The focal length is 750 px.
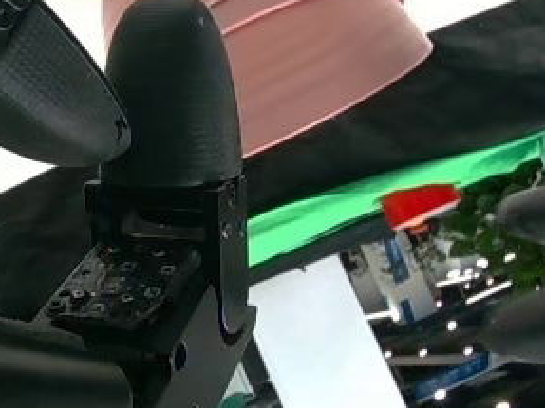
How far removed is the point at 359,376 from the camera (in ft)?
6.679

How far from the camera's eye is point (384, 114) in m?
0.937

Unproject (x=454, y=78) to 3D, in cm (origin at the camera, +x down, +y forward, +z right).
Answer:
(-15.7, 97.2, 22.2)

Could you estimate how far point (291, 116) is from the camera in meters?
0.269

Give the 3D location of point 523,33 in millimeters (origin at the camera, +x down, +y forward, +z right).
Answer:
(-216, 991, 310)

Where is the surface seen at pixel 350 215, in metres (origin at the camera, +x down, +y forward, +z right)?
(0.014, 1.053, 0.102)

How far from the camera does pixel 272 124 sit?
27.0 cm

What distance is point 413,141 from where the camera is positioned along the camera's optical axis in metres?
0.945

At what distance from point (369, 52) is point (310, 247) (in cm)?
115.1

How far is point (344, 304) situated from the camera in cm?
203.6

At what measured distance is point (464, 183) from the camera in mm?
1097

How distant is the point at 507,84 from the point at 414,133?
0.146 meters

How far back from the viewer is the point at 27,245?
2.861ft

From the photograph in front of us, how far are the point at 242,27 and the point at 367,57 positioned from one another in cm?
4.5

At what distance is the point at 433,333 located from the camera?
21.815ft

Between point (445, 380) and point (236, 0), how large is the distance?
618.6 centimetres
